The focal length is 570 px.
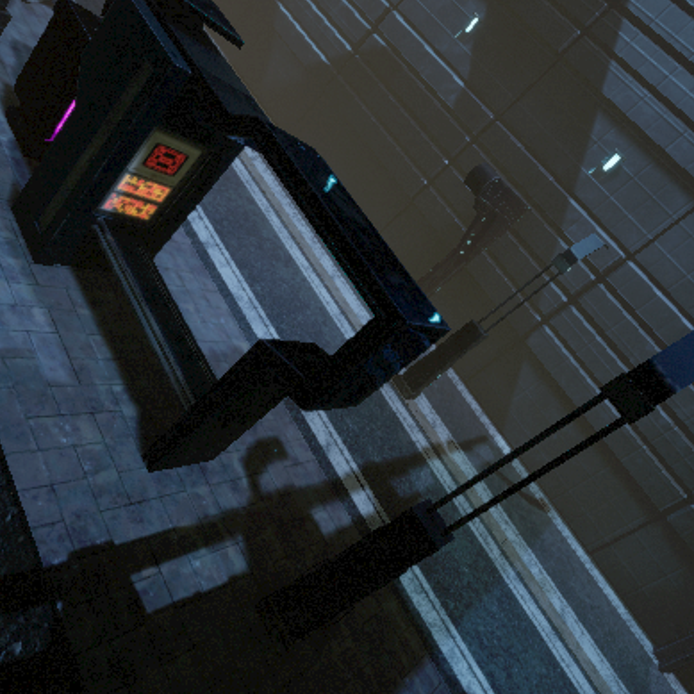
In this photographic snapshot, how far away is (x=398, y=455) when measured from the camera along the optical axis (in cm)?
1202

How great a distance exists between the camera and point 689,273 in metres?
15.6

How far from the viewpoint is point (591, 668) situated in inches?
478

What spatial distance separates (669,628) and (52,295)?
16.9 metres

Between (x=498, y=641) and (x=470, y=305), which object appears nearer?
(x=498, y=641)

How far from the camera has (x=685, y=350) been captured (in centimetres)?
502

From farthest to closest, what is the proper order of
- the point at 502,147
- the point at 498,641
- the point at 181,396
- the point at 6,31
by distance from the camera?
1. the point at 502,147
2. the point at 6,31
3. the point at 498,641
4. the point at 181,396

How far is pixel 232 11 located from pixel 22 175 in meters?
19.3

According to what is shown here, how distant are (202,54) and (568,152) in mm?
13181

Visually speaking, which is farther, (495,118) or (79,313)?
(495,118)

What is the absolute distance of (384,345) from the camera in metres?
5.37

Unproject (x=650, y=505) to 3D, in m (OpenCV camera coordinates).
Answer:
(8.16, 4.28, 15.90)

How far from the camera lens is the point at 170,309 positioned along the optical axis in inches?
313

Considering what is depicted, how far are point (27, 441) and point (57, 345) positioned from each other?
158 centimetres

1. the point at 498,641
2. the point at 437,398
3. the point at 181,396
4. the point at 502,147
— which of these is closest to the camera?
the point at 181,396

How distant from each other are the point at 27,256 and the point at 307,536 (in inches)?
221

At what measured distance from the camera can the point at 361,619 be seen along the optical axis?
8.01 metres

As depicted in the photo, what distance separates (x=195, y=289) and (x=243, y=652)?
6.23 metres

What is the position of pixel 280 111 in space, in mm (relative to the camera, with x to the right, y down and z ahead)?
(-2702, -9457, 22690)

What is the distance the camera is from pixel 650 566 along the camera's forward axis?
624 inches

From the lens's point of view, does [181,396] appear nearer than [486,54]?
Yes

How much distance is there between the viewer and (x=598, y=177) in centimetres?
1676

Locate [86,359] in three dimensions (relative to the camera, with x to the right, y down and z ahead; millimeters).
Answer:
(-3428, 157, 7322)
